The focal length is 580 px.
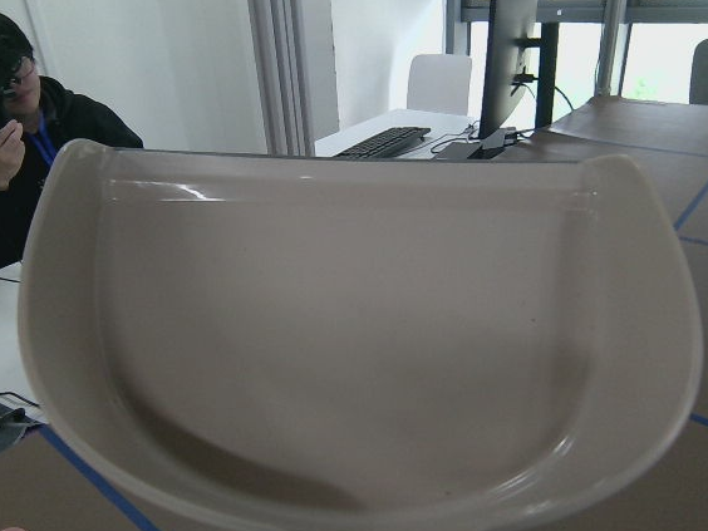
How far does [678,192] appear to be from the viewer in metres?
1.04

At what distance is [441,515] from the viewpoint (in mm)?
191

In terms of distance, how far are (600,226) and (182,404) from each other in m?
0.17

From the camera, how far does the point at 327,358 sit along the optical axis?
0.22m

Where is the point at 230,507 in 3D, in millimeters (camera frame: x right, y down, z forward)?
(-36, 70, 167)

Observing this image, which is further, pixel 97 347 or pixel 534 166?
pixel 534 166

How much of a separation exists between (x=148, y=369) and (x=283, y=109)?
0.56 metres

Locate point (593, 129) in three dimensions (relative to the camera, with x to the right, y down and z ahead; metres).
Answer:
(0.556, -0.315, 1.386)

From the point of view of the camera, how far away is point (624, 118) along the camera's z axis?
1446 millimetres

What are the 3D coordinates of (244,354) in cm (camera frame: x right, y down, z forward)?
(-4.2, 3.4, 22.2)

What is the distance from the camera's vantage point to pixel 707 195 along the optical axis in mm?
1016

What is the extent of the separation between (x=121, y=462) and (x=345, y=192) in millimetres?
133

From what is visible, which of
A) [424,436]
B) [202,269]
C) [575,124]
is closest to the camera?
[424,436]

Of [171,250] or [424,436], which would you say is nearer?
[424,436]

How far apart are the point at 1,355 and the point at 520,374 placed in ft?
3.10

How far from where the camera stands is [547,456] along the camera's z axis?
20.1cm

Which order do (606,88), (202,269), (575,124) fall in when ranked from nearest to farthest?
(202,269) → (575,124) → (606,88)

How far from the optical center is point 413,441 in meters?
0.21

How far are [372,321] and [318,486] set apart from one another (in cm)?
6.3

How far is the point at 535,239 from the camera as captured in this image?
0.24 m

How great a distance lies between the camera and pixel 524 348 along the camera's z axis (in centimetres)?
22.2

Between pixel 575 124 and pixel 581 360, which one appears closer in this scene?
pixel 581 360

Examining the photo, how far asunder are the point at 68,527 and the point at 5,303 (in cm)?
72.2
